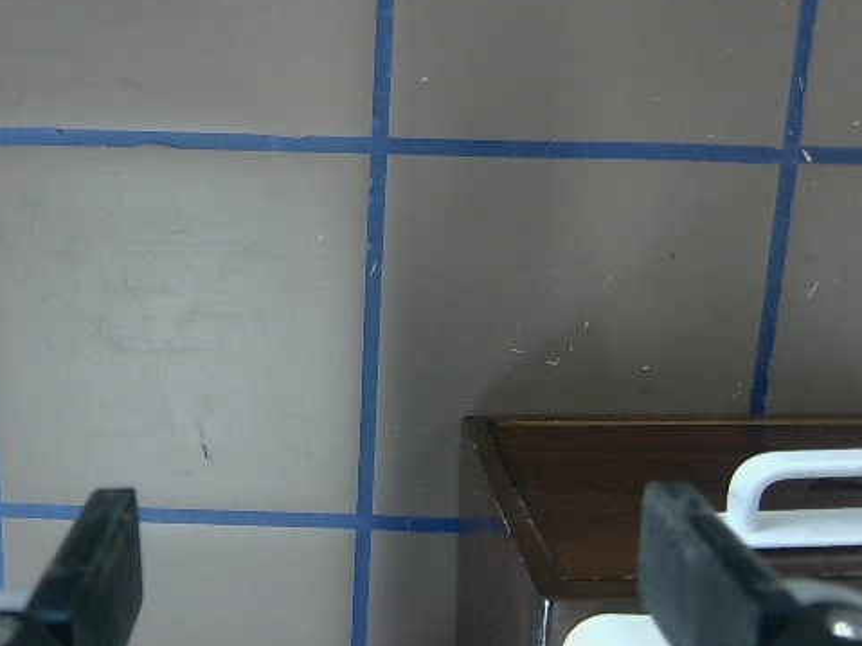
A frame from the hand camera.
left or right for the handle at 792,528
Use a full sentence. Relative to the end effector, the handle at 792,528 falls on the right.
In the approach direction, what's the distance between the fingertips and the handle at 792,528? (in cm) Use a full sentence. The forward offset of the handle at 792,528 from the gripper's fingertips along the gripper's axis is 18.4 cm.
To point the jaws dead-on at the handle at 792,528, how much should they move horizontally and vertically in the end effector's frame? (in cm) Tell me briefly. Shift 18.1 cm right and 10.1 cm down.
